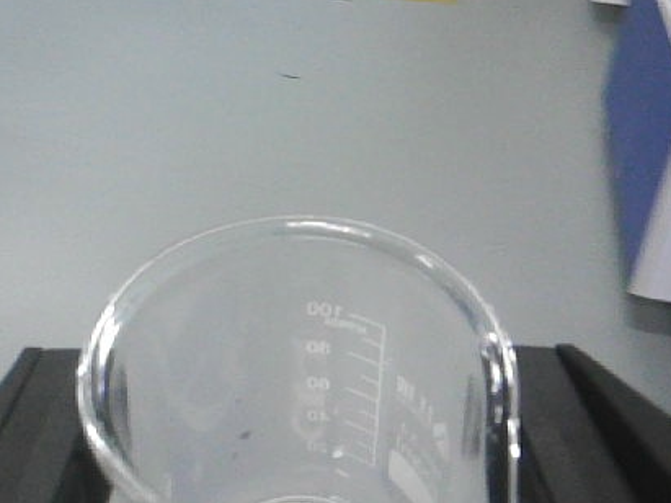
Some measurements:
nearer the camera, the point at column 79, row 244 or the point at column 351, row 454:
the point at column 351, row 454
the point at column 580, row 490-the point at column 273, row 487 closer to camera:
the point at column 580, row 490
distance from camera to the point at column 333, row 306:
0.138 m
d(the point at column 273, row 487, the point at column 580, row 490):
0.067 m
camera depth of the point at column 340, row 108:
2.221 m
